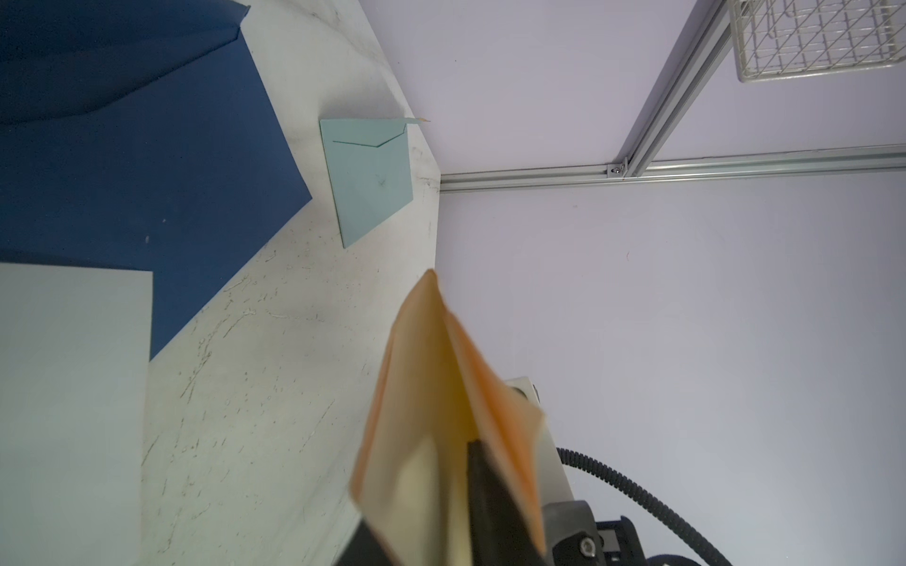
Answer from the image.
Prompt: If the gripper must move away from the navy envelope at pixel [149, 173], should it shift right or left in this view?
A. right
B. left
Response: A. right

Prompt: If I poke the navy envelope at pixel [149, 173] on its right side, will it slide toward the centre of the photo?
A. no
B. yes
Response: A. no

